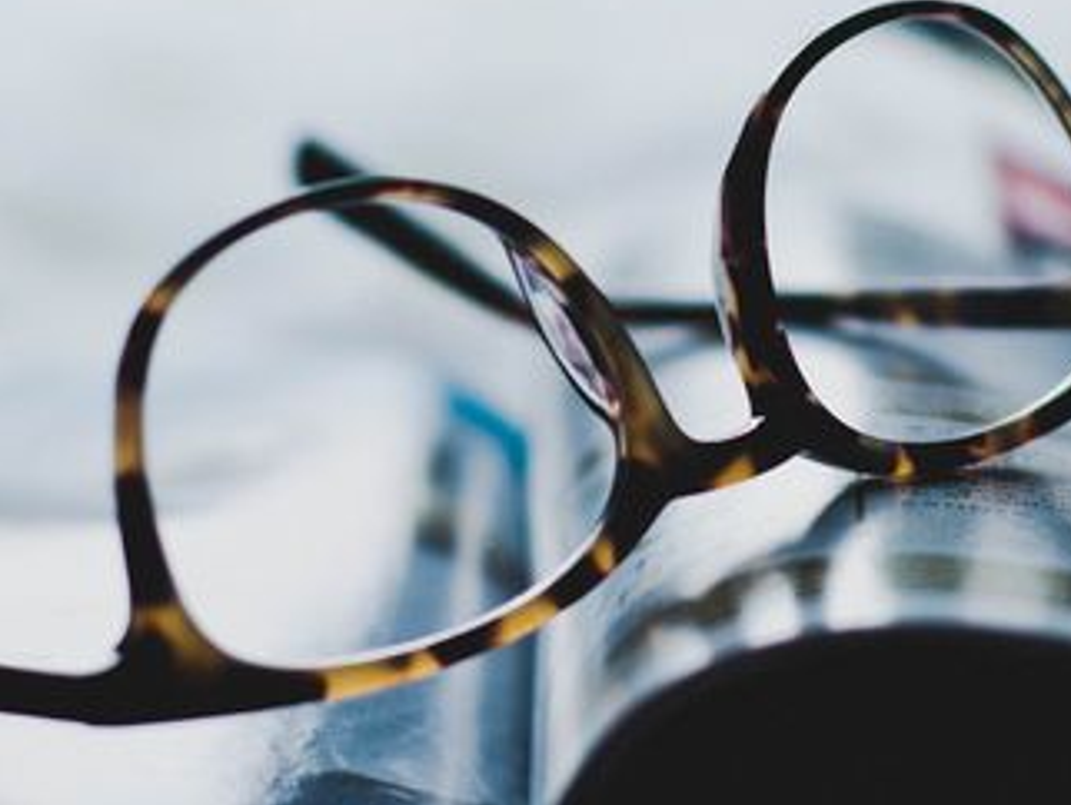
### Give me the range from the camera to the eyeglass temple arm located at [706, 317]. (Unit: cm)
Estimated at 39.9 cm.

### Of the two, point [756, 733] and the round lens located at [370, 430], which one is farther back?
Farther: the round lens located at [370, 430]

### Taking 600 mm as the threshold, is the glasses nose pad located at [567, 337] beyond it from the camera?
nope

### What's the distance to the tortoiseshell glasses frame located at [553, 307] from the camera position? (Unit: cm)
Roughly 34.6 cm from the viewpoint.

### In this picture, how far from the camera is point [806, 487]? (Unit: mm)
334 mm, roughly.

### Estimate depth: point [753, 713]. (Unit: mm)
Close to 305 mm.

